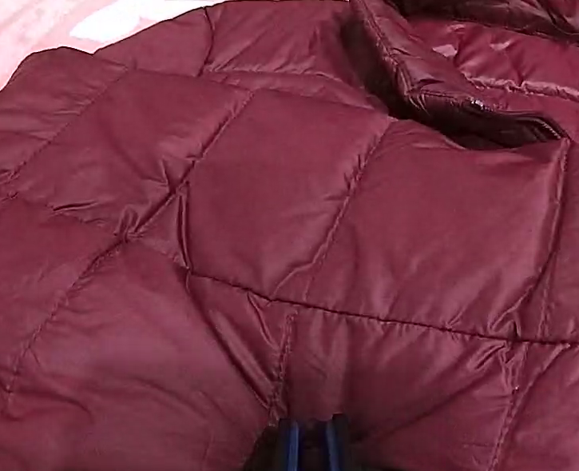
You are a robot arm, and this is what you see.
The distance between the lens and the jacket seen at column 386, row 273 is 12.8 cm.
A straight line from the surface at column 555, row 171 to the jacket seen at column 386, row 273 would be 6.6 cm long.
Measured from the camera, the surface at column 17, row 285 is 13.3 cm away.
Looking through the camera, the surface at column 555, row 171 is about 13.8 cm away.
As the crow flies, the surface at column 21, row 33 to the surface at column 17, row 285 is 24.2 cm.
